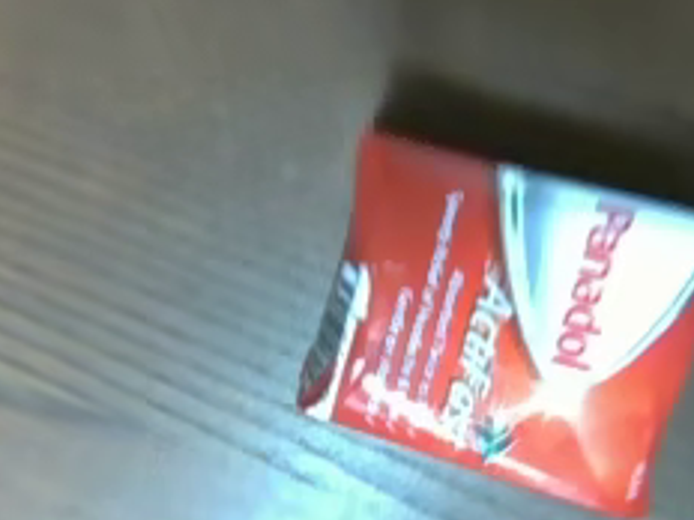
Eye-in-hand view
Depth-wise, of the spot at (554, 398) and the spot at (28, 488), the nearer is the spot at (554, 398).
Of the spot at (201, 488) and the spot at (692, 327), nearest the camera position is the spot at (692, 327).
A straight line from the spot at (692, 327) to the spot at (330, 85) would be 105 millimetres long.
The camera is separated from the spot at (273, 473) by 264 millimetres.
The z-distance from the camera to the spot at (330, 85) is 247 millimetres.
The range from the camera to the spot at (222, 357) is 262 millimetres.
